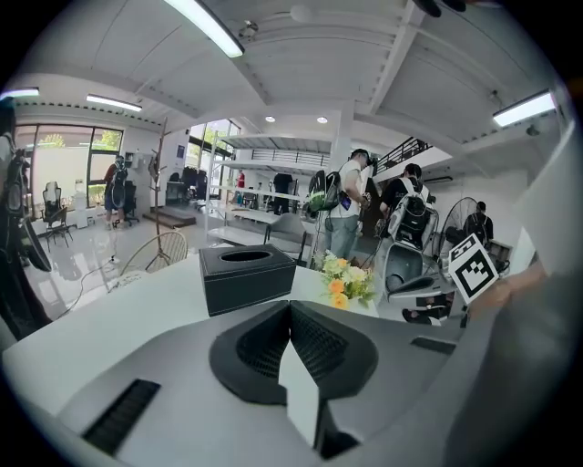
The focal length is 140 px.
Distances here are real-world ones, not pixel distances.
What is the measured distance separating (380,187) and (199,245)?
7.060 meters

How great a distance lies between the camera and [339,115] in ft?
6.174

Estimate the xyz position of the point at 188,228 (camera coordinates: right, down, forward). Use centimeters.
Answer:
(-235.4, -15.0, 278.9)

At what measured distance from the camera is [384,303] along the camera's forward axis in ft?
4.826

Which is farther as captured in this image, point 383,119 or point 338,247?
point 383,119

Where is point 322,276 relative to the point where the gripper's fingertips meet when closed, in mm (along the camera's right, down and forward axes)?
(100, 80, 307)

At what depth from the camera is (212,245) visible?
7.443ft

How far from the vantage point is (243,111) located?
223.2 centimetres

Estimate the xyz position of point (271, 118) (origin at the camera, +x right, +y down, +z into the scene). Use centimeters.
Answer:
(-88.5, -609.2, 585.9)

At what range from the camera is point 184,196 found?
4.399 m

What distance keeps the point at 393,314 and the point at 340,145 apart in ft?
8.267

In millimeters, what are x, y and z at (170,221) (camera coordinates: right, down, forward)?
(-2829, -329, 2687)

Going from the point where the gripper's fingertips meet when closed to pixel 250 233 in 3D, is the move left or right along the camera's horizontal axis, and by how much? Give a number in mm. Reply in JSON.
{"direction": "left", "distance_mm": 764}

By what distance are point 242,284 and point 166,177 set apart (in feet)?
17.853

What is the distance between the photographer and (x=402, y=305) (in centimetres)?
18.4

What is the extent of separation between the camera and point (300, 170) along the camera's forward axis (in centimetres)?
197.2

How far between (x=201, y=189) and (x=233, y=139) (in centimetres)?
417.8

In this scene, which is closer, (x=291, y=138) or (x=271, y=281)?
(x=271, y=281)

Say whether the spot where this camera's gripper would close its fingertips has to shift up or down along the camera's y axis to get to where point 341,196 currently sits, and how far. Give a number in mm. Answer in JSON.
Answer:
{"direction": "up", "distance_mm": 426}

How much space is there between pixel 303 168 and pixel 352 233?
3.495 feet

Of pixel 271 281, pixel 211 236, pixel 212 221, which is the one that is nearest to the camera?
pixel 271 281

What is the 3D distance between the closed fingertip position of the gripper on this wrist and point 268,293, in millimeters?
212

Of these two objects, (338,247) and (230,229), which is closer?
(338,247)

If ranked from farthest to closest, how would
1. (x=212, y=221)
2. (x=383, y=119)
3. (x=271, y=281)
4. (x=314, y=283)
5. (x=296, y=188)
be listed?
(x=296, y=188), (x=212, y=221), (x=383, y=119), (x=314, y=283), (x=271, y=281)

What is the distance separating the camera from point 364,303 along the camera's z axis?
32.6cm

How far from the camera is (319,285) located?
0.399m

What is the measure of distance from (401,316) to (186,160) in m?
7.037
